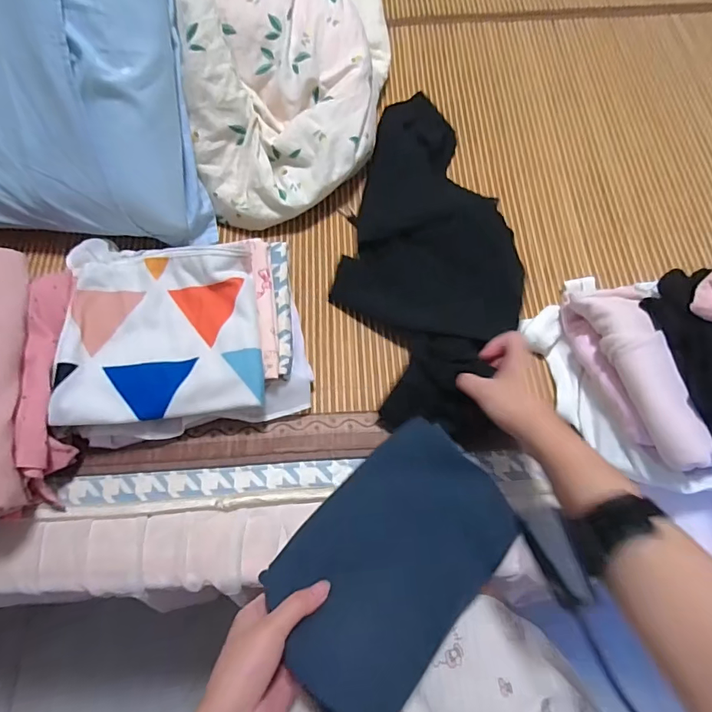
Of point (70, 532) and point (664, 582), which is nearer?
point (664, 582)

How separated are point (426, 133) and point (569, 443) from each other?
508mm

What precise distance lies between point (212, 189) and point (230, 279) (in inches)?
6.88

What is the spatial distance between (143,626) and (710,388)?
3.297ft

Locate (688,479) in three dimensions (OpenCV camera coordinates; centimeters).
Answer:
(32.4, 12.0, 45.0)

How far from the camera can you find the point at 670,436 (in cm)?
42.8

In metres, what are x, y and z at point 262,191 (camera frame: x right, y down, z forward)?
(-0.122, -0.216, 0.607)

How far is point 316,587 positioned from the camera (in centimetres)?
39.8

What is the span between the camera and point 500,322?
579mm

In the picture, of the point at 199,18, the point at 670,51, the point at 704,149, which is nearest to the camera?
the point at 199,18

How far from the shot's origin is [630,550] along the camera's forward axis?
326 millimetres

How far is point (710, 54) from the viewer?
2.531 ft

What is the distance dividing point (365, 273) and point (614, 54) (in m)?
0.614

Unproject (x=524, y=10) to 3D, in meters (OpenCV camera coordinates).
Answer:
(0.300, -0.615, 0.823)

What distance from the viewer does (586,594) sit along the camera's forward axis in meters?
0.326

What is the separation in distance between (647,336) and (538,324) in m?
0.120

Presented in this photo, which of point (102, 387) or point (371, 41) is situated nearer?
point (102, 387)

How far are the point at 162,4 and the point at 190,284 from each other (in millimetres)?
317

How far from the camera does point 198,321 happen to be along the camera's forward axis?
52.0 centimetres

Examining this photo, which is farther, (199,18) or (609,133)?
(609,133)

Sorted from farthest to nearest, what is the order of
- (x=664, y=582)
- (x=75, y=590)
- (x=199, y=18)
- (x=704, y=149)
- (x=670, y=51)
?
(x=670, y=51) → (x=704, y=149) → (x=199, y=18) → (x=75, y=590) → (x=664, y=582)

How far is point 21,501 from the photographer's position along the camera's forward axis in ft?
1.476

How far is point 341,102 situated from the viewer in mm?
617
